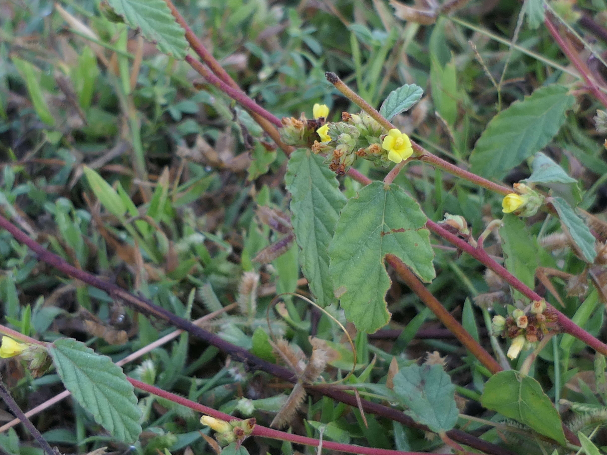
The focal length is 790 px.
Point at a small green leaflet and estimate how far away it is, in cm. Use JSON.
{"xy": [314, 218], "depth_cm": 20.5}
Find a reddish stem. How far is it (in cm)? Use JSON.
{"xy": [444, 315], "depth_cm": 23.2}
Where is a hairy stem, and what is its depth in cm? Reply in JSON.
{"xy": [414, 145], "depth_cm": 19.2}
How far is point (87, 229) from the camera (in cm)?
29.3
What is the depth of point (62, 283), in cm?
28.3
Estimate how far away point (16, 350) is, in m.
0.198
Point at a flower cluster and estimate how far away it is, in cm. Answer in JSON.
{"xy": [347, 138], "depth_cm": 18.8}
